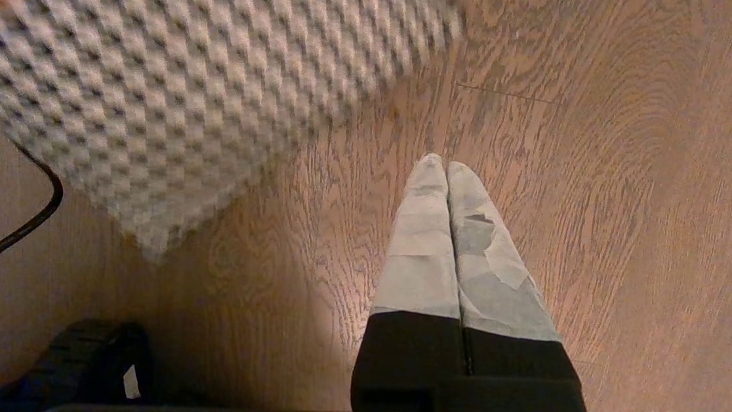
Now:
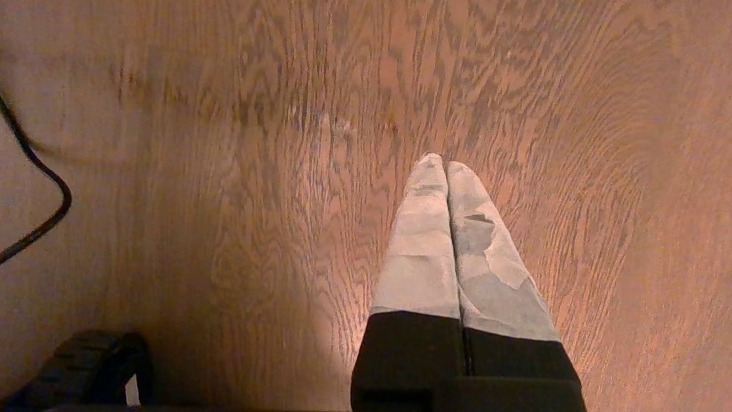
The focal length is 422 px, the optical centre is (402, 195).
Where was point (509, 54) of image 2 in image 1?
[517, 33]
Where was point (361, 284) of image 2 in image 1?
[361, 273]
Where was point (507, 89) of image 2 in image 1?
[515, 71]
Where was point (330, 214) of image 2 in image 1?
[329, 202]
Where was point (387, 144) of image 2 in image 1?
[388, 130]
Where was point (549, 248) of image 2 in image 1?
[556, 236]
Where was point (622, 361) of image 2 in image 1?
[627, 351]
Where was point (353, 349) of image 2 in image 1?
[354, 338]
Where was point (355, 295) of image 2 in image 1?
[356, 284]
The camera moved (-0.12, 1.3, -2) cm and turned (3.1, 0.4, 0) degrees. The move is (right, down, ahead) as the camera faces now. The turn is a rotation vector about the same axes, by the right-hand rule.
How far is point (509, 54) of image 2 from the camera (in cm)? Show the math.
In image 1: (517, 33)
Lens distortion: small
With the camera's turn undone = (517, 33) rotated by (-3.1, -0.4, 0) degrees = (512, 59)
Disparity in y = 59 − 54 = 5 px, too small to triangulate
Estimated depth ≈ 50.3 cm
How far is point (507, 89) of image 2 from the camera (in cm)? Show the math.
In image 1: (515, 71)
Lens distortion: small
With the camera's turn undone = (515, 71) rotated by (-3.1, -0.4, 0) degrees = (510, 96)
Disparity in y = 96 − 89 = 7 px, too small to triangulate
Estimated depth ≈ 51.2 cm
